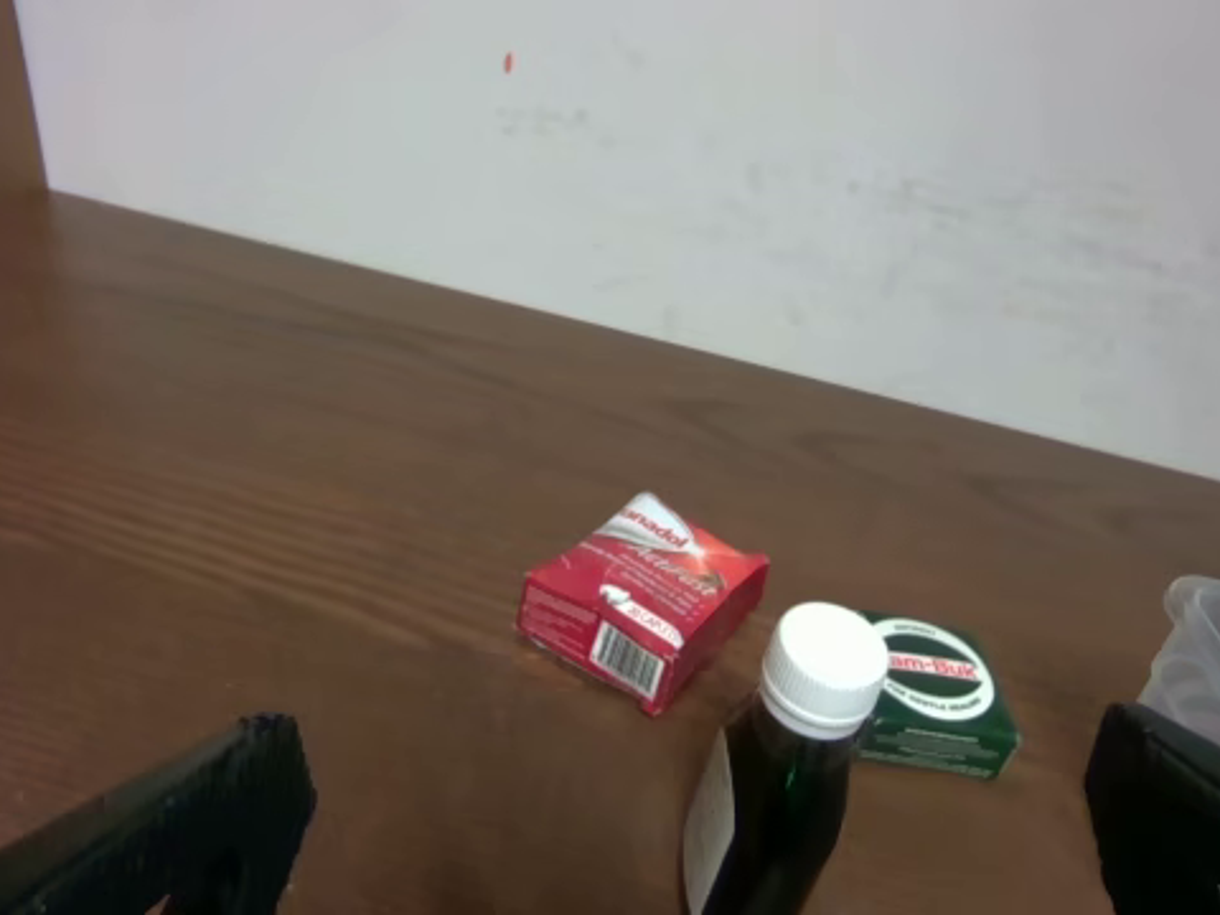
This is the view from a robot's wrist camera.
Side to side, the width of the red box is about three inches.
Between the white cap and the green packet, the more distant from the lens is the green packet.
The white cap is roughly one inch across.
